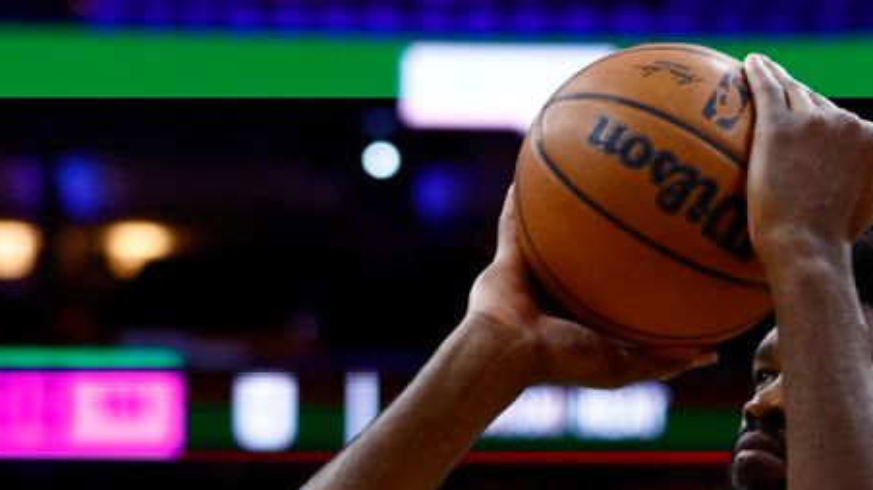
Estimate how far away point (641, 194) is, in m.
4.14
